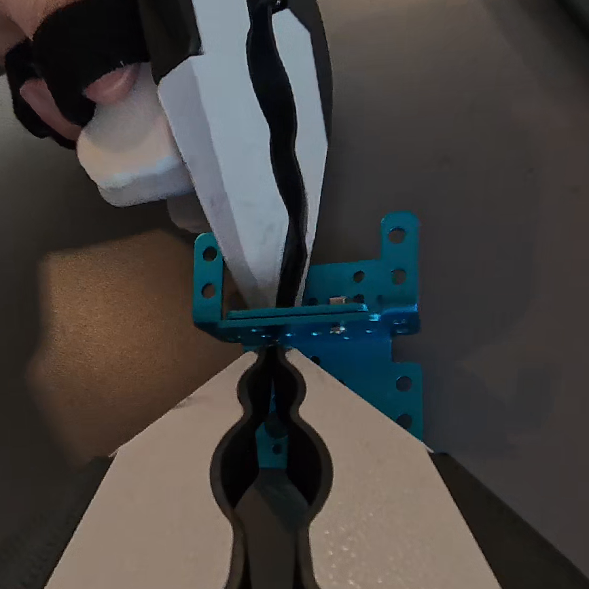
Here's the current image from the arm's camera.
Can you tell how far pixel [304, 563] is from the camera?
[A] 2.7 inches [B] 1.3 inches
A
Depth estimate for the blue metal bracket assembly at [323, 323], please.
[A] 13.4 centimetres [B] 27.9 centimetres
A
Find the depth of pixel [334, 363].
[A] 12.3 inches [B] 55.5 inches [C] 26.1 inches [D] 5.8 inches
D
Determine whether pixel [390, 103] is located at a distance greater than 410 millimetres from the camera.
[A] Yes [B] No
B
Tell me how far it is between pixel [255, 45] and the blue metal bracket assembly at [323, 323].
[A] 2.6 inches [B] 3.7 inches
B
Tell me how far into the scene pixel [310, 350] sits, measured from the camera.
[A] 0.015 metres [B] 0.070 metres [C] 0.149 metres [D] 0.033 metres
C
